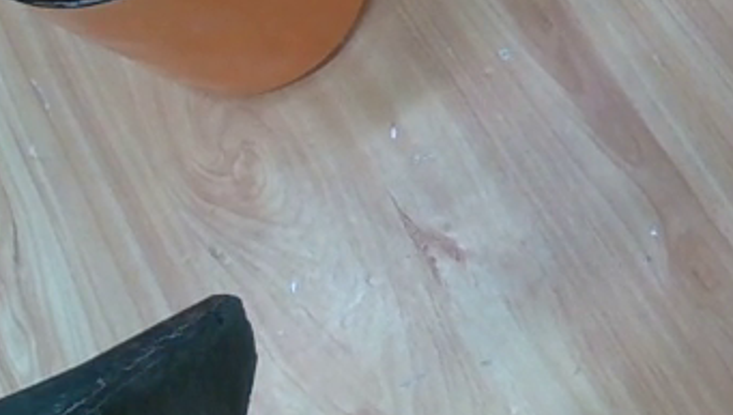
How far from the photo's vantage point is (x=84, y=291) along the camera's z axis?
30.3cm

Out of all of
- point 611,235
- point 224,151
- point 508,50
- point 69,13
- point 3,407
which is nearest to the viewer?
point 3,407

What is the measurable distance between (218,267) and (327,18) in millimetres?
82

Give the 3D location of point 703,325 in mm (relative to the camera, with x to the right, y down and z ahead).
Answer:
(91, 32, 239)

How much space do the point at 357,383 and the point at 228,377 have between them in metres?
0.125

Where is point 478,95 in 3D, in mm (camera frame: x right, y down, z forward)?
(34, -33, 272)

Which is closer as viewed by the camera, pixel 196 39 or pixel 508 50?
pixel 196 39

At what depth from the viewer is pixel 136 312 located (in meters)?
0.296

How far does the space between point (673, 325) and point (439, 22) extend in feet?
0.374

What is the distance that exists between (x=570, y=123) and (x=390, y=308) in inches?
2.94

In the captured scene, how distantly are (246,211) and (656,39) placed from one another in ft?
0.436

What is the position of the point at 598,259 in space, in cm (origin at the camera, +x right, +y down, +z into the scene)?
(6.5, 1.4, 25.2)

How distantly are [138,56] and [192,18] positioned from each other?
28mm

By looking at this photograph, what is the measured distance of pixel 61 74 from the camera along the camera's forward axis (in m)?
0.321

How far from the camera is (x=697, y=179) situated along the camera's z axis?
0.246m

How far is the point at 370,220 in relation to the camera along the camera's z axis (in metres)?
0.276

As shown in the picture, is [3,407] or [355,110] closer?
[3,407]

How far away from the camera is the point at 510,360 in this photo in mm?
255

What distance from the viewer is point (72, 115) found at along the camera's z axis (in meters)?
0.317

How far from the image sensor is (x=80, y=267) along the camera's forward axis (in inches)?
12.01

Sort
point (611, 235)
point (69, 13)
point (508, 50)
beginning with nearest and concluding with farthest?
1. point (69, 13)
2. point (611, 235)
3. point (508, 50)

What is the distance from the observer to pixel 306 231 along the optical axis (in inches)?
11.12
